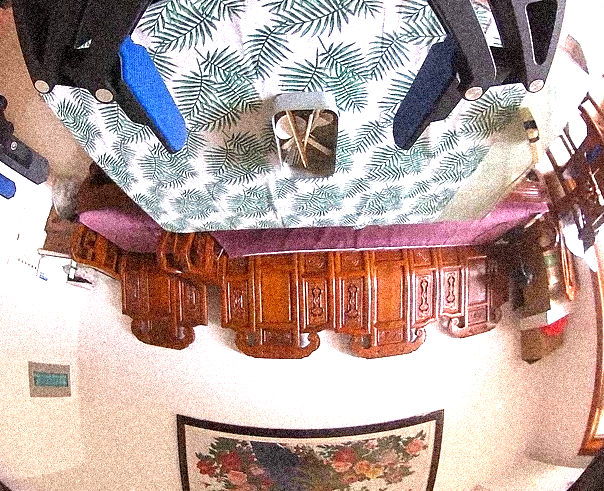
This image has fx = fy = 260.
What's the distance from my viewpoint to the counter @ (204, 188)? 0.71 m
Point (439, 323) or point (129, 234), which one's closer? point (129, 234)
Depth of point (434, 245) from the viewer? 1.52 m
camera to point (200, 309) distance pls 1.56 m
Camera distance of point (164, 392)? 1.41 m
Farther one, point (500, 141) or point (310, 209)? point (310, 209)
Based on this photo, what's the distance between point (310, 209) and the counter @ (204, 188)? 0.35 m
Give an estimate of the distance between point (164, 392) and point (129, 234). 1.12 m
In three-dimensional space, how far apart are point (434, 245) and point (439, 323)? 0.55 m
